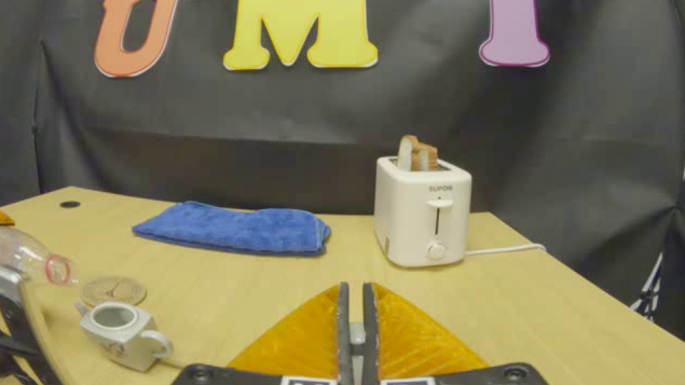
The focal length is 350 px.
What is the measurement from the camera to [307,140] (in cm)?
71.3

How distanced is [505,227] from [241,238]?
50.2 cm

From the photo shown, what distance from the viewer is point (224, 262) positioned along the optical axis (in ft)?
1.764

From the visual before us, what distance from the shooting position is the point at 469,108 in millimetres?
635

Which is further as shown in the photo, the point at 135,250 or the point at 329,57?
the point at 329,57

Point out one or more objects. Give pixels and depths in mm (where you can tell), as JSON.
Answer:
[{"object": "coaster", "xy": [113, 290], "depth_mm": 387}, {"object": "folded blue cloth", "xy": [232, 228], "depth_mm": 630}, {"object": "wooden table", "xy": [550, 318], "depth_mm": 336}, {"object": "white teapot", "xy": [123, 331], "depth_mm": 223}, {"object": "white toaster", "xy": [424, 222], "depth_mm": 490}, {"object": "bottle", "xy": [16, 256]}]

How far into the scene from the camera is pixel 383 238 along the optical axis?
0.579 metres

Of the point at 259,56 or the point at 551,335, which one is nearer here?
the point at 551,335

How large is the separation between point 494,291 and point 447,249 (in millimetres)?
107

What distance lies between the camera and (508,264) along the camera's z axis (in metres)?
0.493

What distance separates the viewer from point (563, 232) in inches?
24.89

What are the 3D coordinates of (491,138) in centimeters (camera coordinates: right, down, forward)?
(30.3, -11.6, 65.2)

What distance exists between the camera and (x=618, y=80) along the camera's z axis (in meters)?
0.494

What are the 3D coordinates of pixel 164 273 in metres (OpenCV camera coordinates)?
(-0.270, 0.152, 0.473)

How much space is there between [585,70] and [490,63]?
205 mm

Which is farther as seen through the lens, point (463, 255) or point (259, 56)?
point (259, 56)

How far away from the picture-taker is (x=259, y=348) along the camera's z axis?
0.333ft

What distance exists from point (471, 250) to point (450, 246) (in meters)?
0.078
